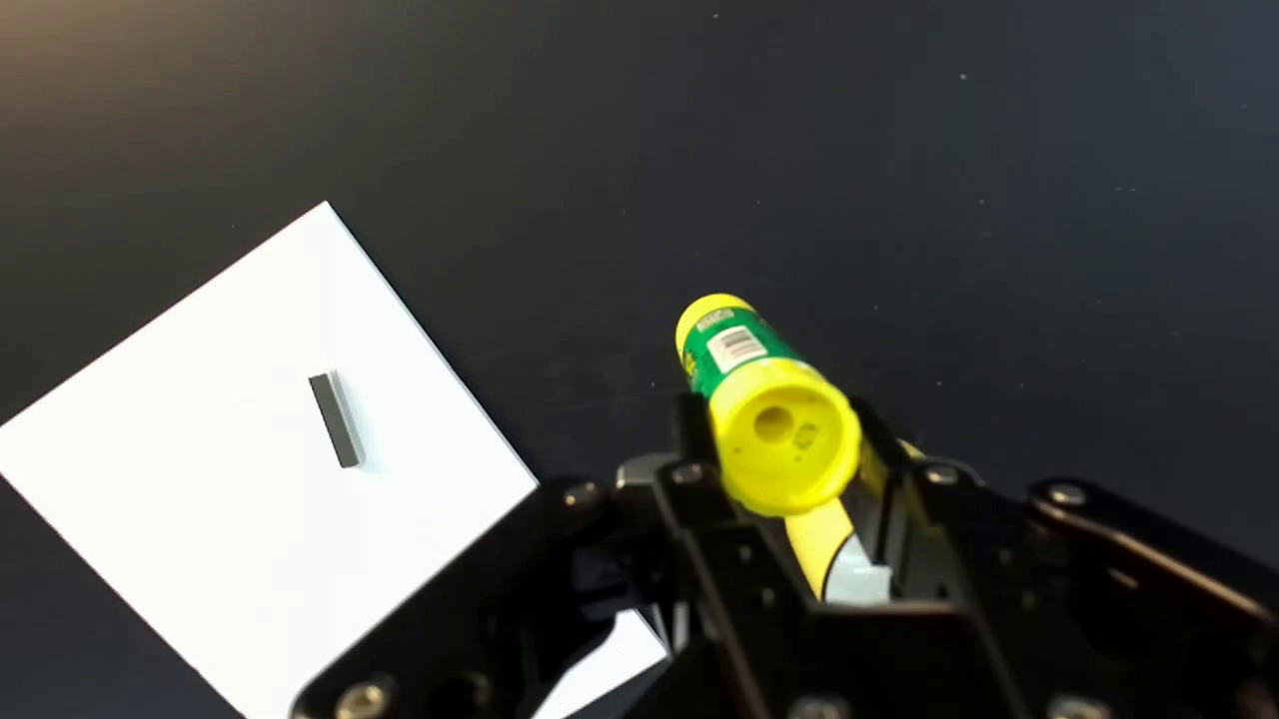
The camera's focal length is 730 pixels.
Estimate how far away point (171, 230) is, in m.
0.34
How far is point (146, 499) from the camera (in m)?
0.37
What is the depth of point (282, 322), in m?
0.35
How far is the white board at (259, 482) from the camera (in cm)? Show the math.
True span ≈ 21.7 cm
Endpoints: (116, 591), (436, 350)
Apparent span = √((436 − 116)² + (591 − 350)²) = 401 px
Distance = focal length × true span / apparent span = 730 × 21.7 / 401 = 39.5 cm
